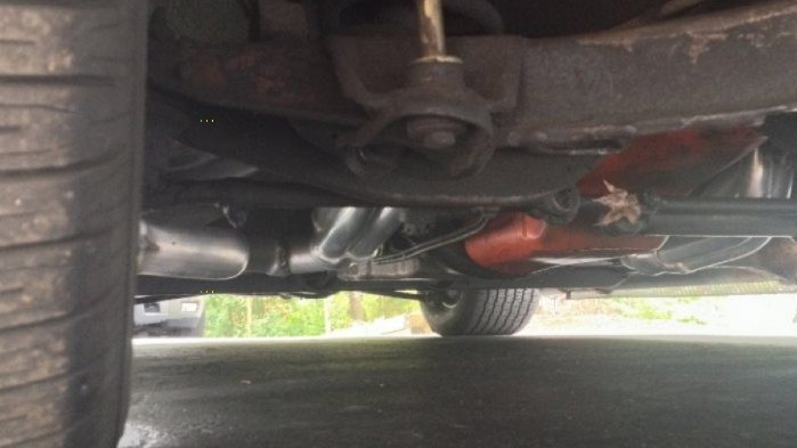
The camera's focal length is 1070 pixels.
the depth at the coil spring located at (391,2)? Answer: around 87.8 cm
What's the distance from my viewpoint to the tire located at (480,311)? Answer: around 237.9 cm
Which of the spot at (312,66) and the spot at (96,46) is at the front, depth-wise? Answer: the spot at (96,46)
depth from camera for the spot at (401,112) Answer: around 75.7 cm
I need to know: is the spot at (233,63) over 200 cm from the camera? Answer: no
